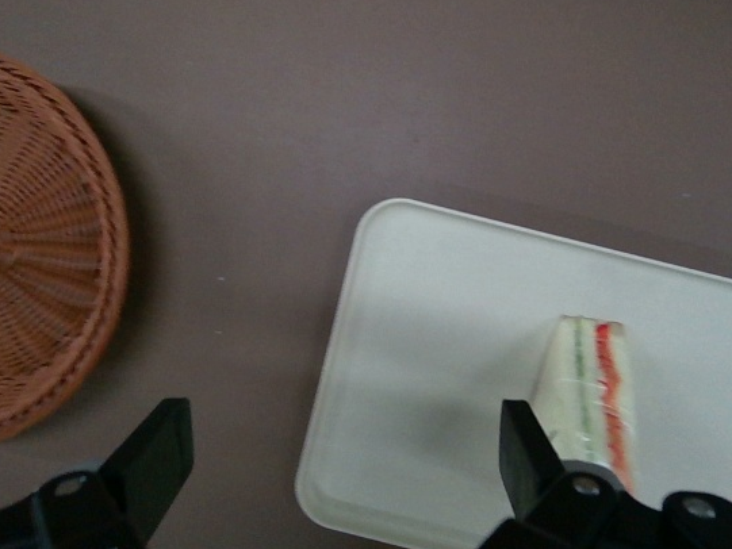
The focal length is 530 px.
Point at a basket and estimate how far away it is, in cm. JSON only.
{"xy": [41, 245], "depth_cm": 40.4}
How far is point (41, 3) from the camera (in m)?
0.412
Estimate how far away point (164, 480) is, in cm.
12.9
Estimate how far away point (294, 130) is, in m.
0.409
